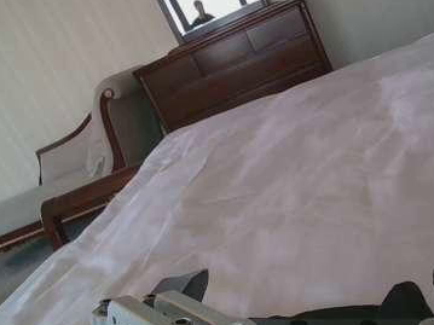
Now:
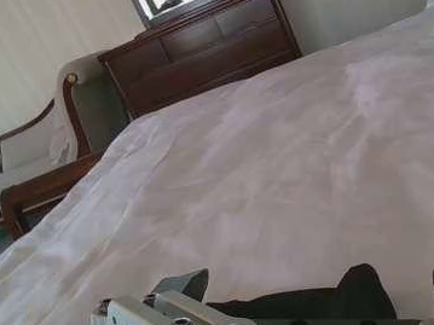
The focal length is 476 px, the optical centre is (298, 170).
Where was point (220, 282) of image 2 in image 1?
[260, 297]
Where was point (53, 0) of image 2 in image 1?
[91, 18]
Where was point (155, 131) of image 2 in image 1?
[190, 144]
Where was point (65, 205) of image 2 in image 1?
[105, 218]
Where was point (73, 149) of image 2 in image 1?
[108, 162]
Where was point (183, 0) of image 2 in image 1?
[214, 16]
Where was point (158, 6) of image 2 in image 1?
[191, 22]
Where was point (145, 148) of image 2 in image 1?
[181, 161]
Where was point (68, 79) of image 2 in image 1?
[105, 94]
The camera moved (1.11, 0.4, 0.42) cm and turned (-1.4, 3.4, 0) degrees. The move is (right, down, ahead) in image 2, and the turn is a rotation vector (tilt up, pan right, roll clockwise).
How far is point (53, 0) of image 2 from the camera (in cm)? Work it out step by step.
Same point in image 1: (91, 18)
Lens distortion: small
Without the rotation = (91, 18) rotated by (1.4, -3.4, 0) degrees = (55, 1)
Shift in x = 55 − 53 = 2 px, too small to triangulate
Estimated depth ≈ 321.3 cm
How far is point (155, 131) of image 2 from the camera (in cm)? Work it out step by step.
Same point in image 1: (190, 144)
Lens distortion: small
Without the rotation = (190, 144) rotated by (1.4, -3.4, 0) degrees = (160, 132)
Shift in x = 160 − 155 = 5 px, too small to triangulate
Estimated depth ≈ 123.2 cm
